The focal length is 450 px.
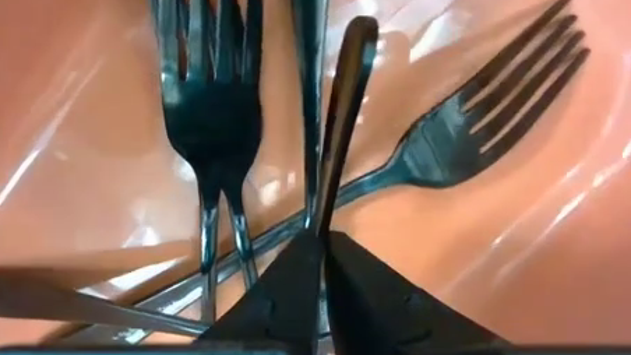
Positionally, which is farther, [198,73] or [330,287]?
[198,73]

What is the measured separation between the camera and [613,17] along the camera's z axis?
0.133m

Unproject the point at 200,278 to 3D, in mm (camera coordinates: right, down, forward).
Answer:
(-37, 32, 142)

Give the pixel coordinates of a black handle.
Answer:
[346, 97]

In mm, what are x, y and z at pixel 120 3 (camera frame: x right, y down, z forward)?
(-49, -44, 109)

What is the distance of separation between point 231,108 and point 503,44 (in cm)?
7.9

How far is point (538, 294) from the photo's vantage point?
0.553 feet

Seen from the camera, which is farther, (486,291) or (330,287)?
(486,291)

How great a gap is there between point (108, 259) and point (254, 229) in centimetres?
4.7

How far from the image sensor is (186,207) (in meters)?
0.135

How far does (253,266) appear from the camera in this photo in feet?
0.466

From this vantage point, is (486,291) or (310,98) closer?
(310,98)

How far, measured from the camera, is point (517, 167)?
14.9 centimetres

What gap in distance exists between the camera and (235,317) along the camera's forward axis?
6.4 cm

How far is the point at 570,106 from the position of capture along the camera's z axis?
0.143m

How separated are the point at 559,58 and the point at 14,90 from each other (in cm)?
15.1

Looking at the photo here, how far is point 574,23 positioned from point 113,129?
0.438ft

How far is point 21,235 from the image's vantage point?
5.14 inches
